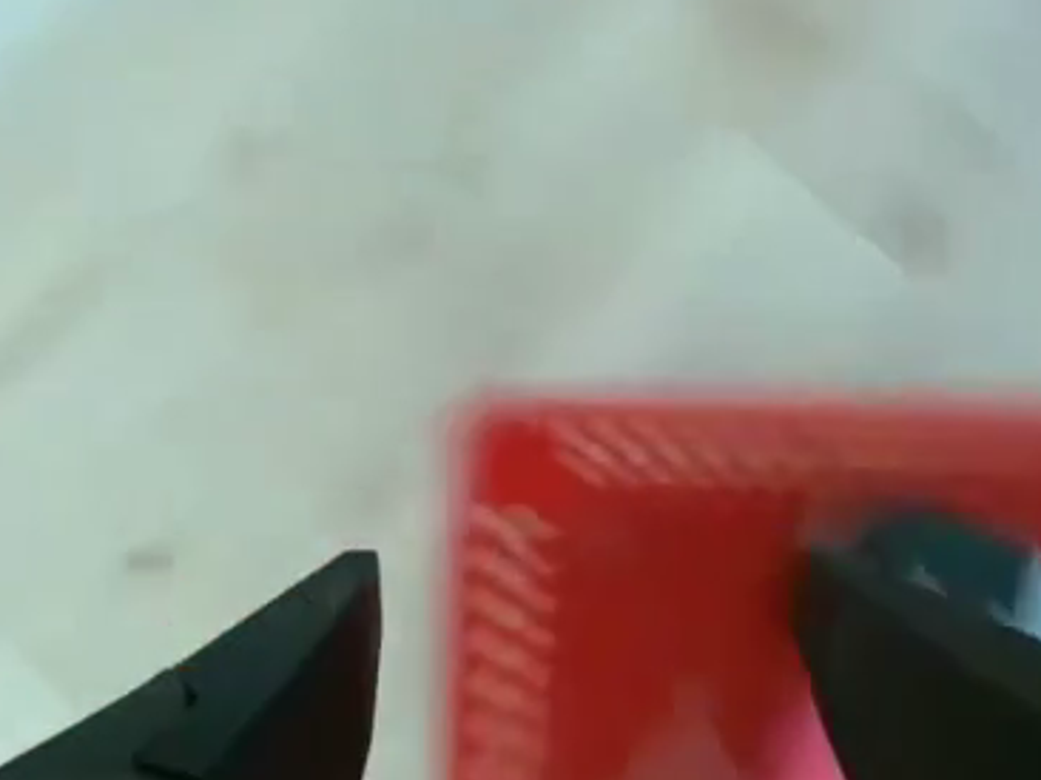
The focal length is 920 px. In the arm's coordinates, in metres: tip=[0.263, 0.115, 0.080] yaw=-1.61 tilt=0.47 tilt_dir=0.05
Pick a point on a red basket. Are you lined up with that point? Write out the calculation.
Red basket: at (635, 510)
Where the gripper would land: (569, 557)
Error right in the picture: about 0.015 m
Error up in the picture: about 0.010 m
Picture right, in the arm's axes = (cos(yaw), sin(yaw)) = (cos(-1.61), sin(-1.61)) = (-0.039, -0.999)
Picture up, in the arm's axes = (-sin(yaw), cos(yaw)) = (0.999, -0.039)
Move = error right * picture right + error up * picture up = 0.015 * (-0.039, -0.999) + 0.010 * (0.999, -0.039) = (0.009, -0.015) m
Goal = tip + move = (0.263, 0.115) + (0.009, -0.015) = (0.272, 0.100) m
Distance to move = sqrt(0.009^2 + (-0.015)^2) = 0.017 m
Lined up (within 0.02 m)? 0.017 < 0.02, so yes
